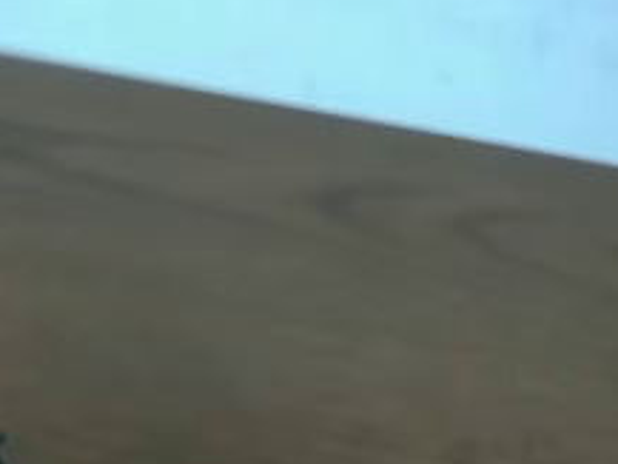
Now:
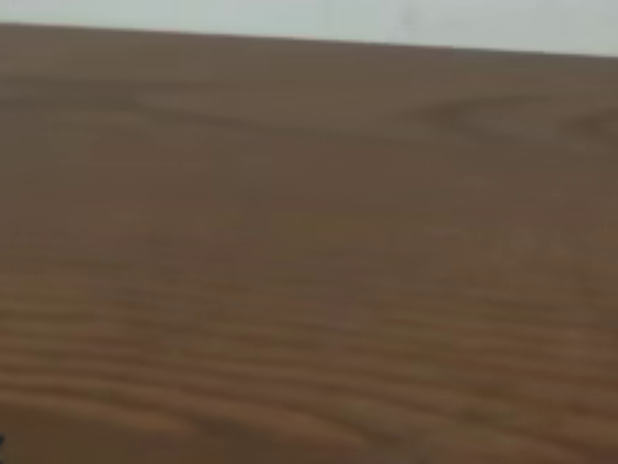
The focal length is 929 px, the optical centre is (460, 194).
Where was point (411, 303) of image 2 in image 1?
[275, 418]
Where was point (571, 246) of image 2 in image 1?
[428, 365]
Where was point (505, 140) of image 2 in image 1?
[386, 236]
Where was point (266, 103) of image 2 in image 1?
[163, 168]
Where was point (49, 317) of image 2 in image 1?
out of view
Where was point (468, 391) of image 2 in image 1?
out of view
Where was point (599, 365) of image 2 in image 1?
out of view
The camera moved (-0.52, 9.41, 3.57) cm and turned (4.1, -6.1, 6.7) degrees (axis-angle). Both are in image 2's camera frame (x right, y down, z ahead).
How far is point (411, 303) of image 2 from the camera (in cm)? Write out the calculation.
In image 1: (275, 418)
Lens distortion: small
Corrected for the turn = (275, 418) rotated by (-4.1, 6.1, -6.7) degrees = (404, 501)
Disparity in y = 501 - 303 = 198 px
Pixels from centre = 501 - 194 = 307 px
Depth = (focal length * move down - pixels from centre * move ahead) / disparity = (929 * 9.41 - 307 * 3.57) / 198 = (8741.89 - 1095.99) / 198 = 7645.9 / 198 = 38.6 cm
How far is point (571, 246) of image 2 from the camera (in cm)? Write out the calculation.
In image 1: (428, 365)
Lens distortion: small
Corrected for the turn = (428, 365) rotated by (-4.1, 6.1, -6.7) degrees = (552, 432)
Disparity in y = 432 - 246 = 186 px
Pixels from centre = 432 - 194 = 238 px
Depth = (focal length * move down - pixels from centre * move ahead) / disparity = (929 * 9.41 - 238 * 3.57) / 186 = (8741.89 - 849.66) / 186 = 7892.23 / 186 = 42.4 cm
